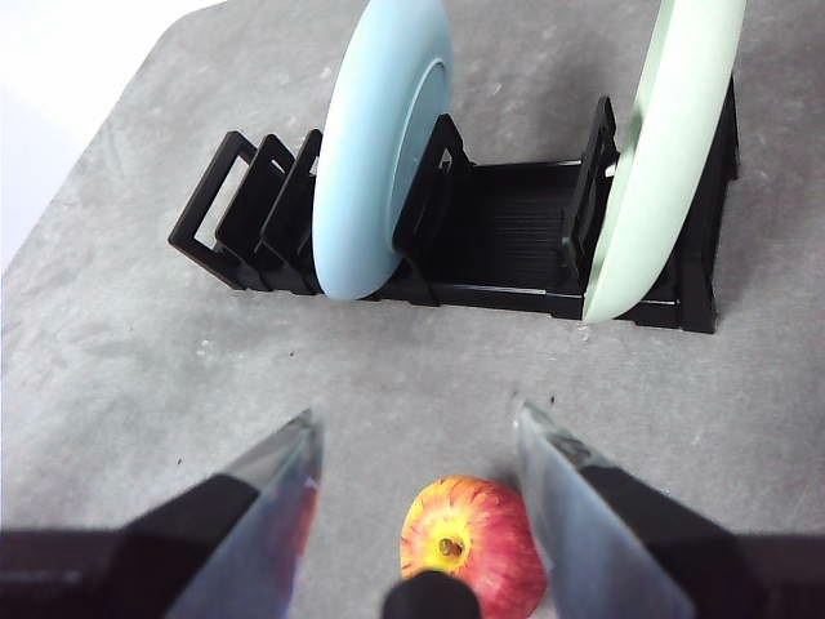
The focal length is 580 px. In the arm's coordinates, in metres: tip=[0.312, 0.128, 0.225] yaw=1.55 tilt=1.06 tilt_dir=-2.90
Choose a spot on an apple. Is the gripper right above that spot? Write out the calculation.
Apple: pixel (465, 529)
Spot straight below the gripper: (595, 592)
Offset right in the picture ≈ -0.043 m
Offset up in the picture ≈ 0.018 m
Picture right, in the arm's axes = (cos(yaw), sin(yaw)) = (cos(1.55), sin(1.55)) = (0.021, 1.000)
Picture up, in the arm's axes = (-sin(yaw), cos(yaw)) = (-1.000, 0.021)
Move = offset right * picture right + offset up * picture up = -0.043 * (0.021, 1.000) + 0.018 * (-1.000, 0.021) = (-0.019, -0.043) m
Goal = tip + move = (0.312, 0.128) + (-0.019, -0.043) = (0.293, 0.085) m
Distance to move = sqrt((-0.019)^2 + (-0.043)^2) = 0.047 m
Lined up (within 0.02 m)? 0.047 >= 0.02, so no
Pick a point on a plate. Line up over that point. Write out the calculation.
Plate: pixel (391, 96)
Spot straight below the gripper: (595, 592)
Offset right in the picture ≈ -0.035 m
Offset up in the picture ≈ 0.197 m
Picture right, in the arm's axes = (cos(yaw), sin(yaw)) = (cos(1.55), sin(1.55)) = (0.021, 1.000)
Picture up, in the arm's axes = (-sin(yaw), cos(yaw)) = (-1.000, 0.021)
Move = offset right * picture right + offset up * picture up = -0.035 * (0.021, 1.000) + 0.197 * (-1.000, 0.021) = (-0.198, -0.031) m
Goal = tip + move = (0.312, 0.128) + (-0.198, -0.031) = (0.114, 0.097) m
Distance to move = sqrt((-0.198)^2 + (-0.031)^2) = 0.200 m
Lined up before moving (within 0.02 m)? 0.200 >= 0.02, so no
